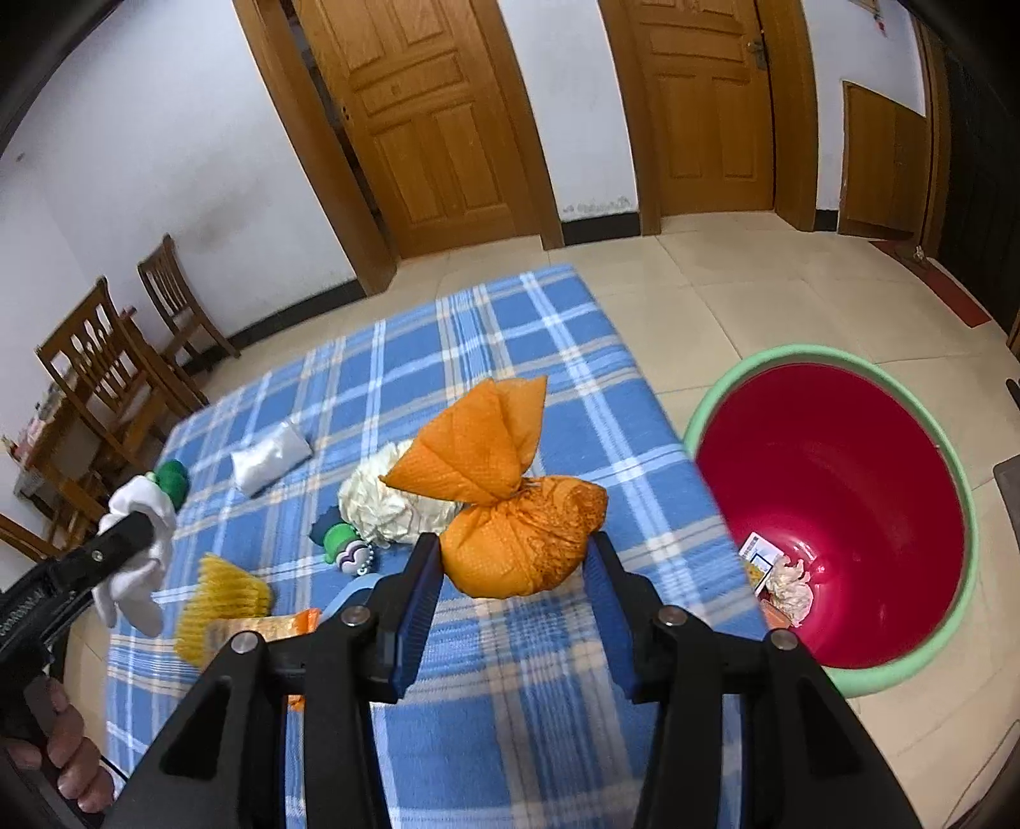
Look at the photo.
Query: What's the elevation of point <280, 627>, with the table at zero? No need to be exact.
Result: 0.04 m
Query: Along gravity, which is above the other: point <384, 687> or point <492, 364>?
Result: point <384, 687>
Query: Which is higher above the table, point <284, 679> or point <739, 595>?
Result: point <284, 679>
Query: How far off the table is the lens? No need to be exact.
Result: 0.17 m
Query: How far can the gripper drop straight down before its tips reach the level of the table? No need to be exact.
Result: 0.05 m
